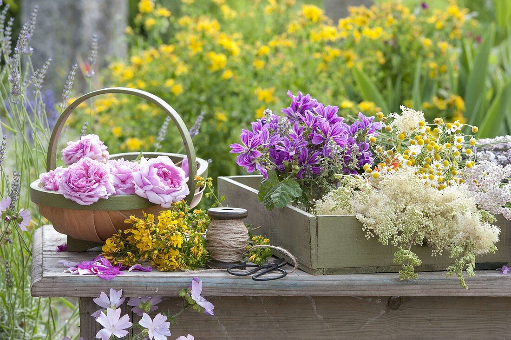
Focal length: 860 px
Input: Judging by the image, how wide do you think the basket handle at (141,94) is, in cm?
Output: around 22.2 cm
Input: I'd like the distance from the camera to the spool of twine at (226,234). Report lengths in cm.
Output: around 134.6 cm
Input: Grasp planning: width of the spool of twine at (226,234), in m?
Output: around 0.066 m
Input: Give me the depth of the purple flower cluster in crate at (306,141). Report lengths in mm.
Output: around 1408 mm
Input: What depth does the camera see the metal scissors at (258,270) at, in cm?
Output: around 133.4 cm
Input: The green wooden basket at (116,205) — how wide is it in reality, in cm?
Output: around 26.2 cm
